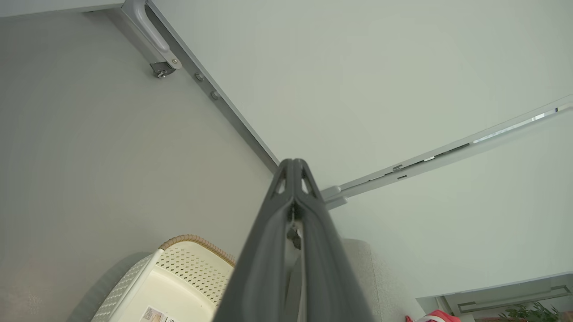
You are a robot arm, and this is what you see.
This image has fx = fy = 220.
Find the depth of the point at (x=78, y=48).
The point at (x=78, y=48) sits about 507 millimetres away.

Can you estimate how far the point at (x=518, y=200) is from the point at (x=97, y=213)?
About 1360 millimetres apart.

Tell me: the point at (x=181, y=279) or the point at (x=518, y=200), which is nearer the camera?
Should be the point at (x=181, y=279).

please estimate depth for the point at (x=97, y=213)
That's 421 millimetres.

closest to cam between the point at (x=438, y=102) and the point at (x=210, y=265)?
The nearer one is the point at (x=210, y=265).

